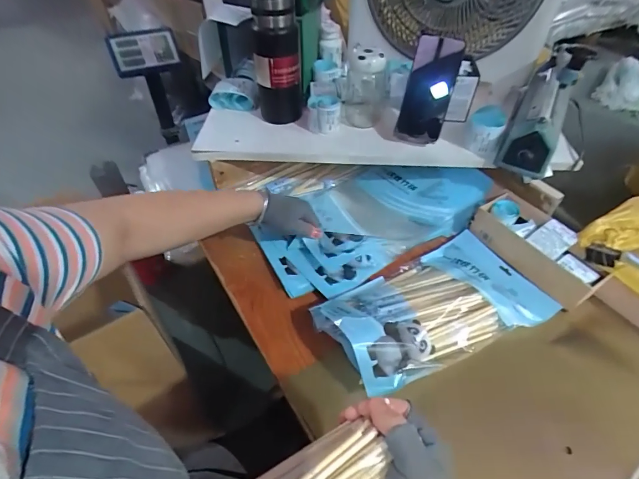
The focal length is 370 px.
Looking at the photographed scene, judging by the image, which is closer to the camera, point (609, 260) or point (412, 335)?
point (412, 335)

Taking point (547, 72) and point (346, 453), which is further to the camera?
point (547, 72)

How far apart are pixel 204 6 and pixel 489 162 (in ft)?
3.406

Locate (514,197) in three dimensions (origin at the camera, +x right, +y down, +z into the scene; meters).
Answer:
(0.341, -0.074, 0.649)

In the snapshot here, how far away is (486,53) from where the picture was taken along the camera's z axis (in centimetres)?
72.4

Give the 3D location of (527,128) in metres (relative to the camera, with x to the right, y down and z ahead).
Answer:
(0.332, -0.177, 0.591)

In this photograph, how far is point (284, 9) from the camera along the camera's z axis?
580mm

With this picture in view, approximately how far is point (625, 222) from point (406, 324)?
0.399 meters

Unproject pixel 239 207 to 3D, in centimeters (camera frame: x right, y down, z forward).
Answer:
(-11.1, -4.4, 51.3)

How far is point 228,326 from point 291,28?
862mm

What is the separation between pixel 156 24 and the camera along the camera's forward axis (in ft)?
4.926

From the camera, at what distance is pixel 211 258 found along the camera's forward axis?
2.116ft

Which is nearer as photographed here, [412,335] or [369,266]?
[412,335]

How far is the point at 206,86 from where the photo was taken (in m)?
1.627

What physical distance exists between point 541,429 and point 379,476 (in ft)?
1.012

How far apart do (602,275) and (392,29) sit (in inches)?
25.79

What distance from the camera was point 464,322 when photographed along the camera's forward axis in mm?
523

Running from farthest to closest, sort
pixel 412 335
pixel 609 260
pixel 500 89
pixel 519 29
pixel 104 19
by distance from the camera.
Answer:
pixel 104 19
pixel 500 89
pixel 519 29
pixel 609 260
pixel 412 335

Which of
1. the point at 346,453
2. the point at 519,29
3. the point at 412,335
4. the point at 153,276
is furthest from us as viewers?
the point at 153,276

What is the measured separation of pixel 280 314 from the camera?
57.9 cm

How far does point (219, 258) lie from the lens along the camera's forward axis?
646 millimetres

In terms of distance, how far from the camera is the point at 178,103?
5.565 feet

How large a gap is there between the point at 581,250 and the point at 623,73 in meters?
2.095
